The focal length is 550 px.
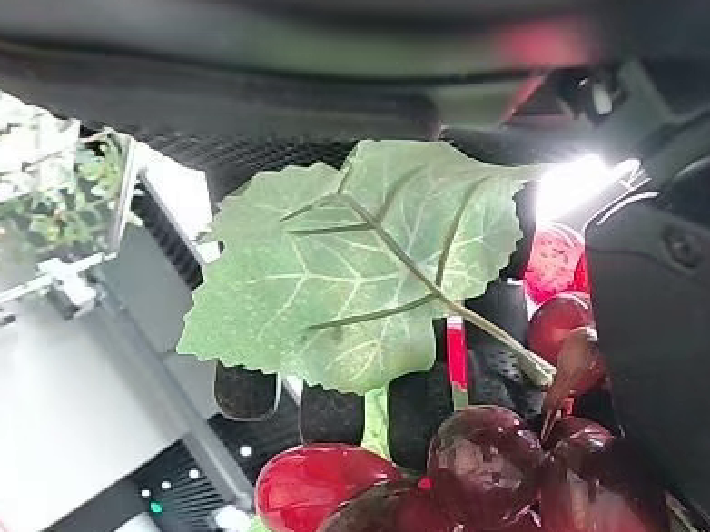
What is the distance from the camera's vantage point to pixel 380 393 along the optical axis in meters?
0.124

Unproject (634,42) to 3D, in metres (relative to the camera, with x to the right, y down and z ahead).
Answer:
(0.024, -0.019, 0.051)

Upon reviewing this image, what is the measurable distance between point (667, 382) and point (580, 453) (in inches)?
0.77

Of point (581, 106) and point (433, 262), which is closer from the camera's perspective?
point (581, 106)

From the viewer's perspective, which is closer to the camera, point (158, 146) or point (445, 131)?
point (445, 131)

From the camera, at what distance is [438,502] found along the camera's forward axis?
91 mm

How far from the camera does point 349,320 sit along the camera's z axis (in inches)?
4.62

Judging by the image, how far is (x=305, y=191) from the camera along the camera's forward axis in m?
0.111

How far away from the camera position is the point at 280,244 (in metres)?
0.113

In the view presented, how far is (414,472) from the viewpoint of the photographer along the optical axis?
104 millimetres

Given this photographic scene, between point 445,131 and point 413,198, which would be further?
point 413,198

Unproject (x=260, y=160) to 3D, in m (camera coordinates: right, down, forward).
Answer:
(-0.017, -0.019, 0.107)

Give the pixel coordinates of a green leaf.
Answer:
(356,262)

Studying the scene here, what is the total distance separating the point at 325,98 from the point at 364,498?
7.1 cm

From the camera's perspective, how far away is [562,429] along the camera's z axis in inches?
3.55

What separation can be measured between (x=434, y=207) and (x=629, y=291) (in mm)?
52

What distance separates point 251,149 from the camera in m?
0.102

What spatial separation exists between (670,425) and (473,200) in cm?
5.8
